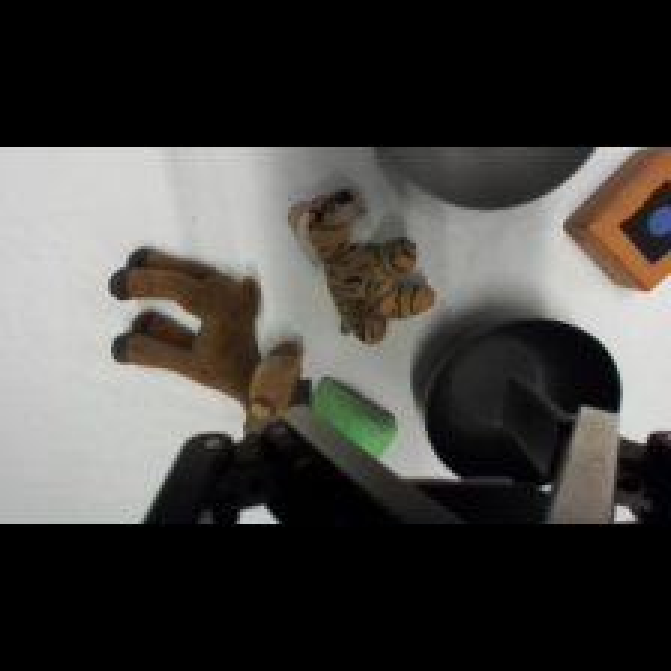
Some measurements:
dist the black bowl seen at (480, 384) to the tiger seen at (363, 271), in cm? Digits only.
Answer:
20.5
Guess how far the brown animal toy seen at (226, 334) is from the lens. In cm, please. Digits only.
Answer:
32.8
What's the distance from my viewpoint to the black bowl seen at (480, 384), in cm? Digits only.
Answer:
39.1
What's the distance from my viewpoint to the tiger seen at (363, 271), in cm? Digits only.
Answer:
27.3
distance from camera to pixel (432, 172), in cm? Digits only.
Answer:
32.6
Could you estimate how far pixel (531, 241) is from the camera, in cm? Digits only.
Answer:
35.2
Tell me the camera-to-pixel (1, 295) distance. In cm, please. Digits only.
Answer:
36.6
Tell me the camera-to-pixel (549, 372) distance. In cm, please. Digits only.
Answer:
38.1
